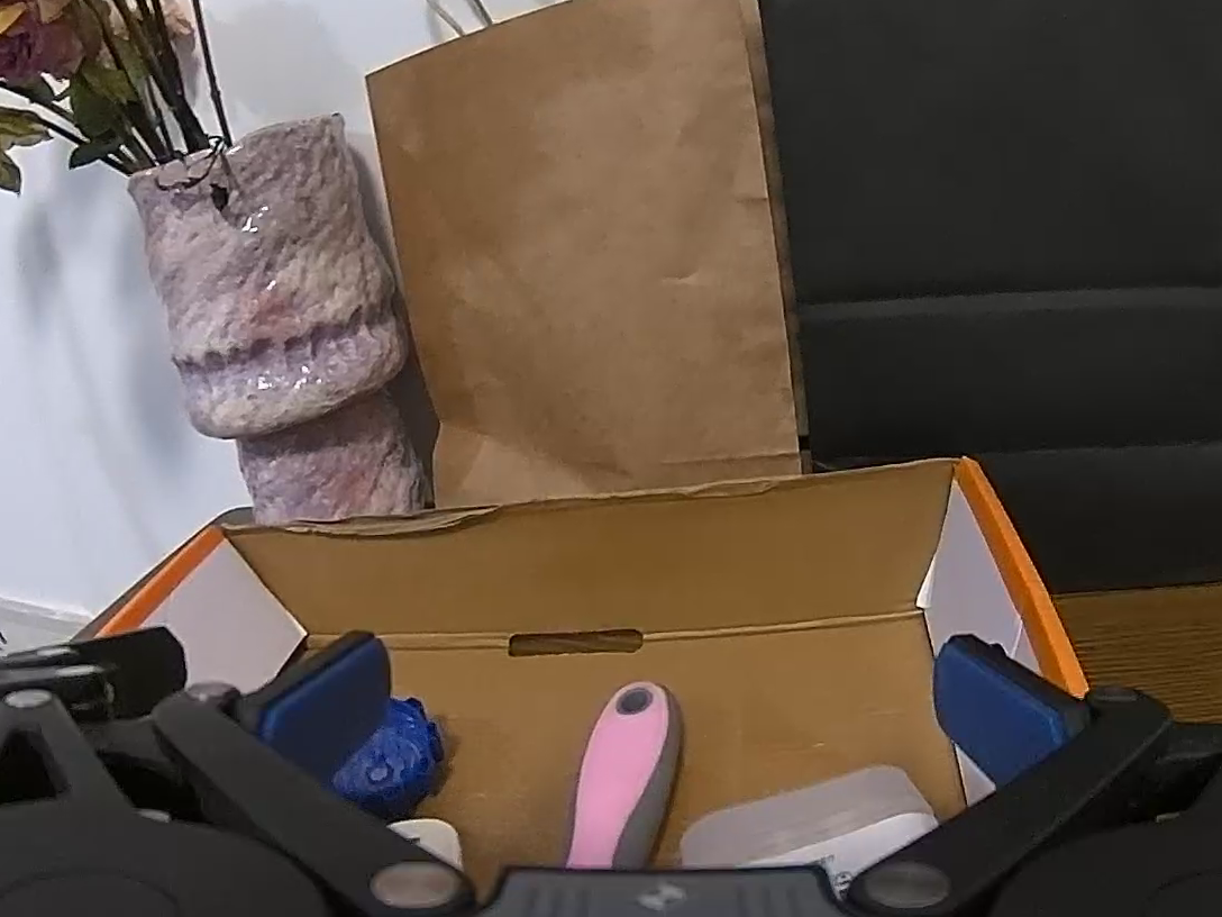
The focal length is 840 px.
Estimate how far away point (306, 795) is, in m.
0.07
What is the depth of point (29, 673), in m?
0.11
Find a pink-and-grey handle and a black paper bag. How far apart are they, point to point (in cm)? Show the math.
Pink-and-grey handle: at (621, 784), depth ≈ 24.5 cm
Black paper bag: at (1077, 64), depth ≈ 25.3 cm
Offset across the image ≈ 29.2 cm
Depth offset = 25.3 − 24.5 = 0.8 cm
Straight-line distance = √(offset across the image² + depth offset²) = √(29.2² + 0.8²) = 29.2 cm
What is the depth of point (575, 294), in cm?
37.9
